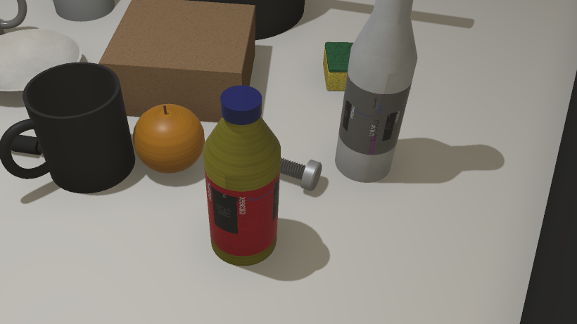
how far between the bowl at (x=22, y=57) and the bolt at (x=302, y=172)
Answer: 400 millimeters.
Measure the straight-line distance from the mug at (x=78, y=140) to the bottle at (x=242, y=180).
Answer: 177 millimeters.
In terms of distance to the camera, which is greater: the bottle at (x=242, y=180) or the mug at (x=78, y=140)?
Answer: The mug.
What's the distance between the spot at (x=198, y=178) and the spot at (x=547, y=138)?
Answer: 399 millimeters.
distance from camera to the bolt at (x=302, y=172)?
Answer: 555 millimeters.
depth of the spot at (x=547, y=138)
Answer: 639 millimeters.
